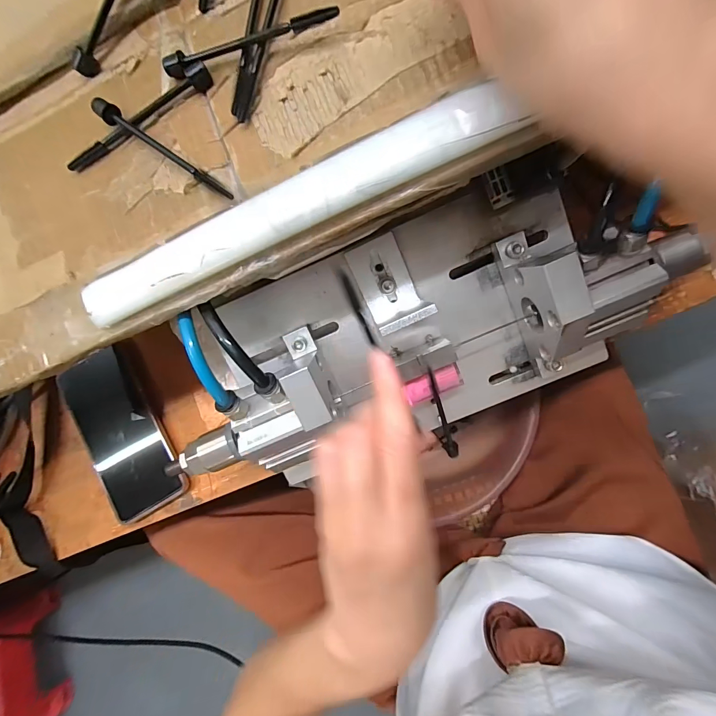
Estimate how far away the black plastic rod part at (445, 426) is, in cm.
27.7
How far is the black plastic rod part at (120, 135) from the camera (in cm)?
20.7
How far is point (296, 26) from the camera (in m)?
0.192
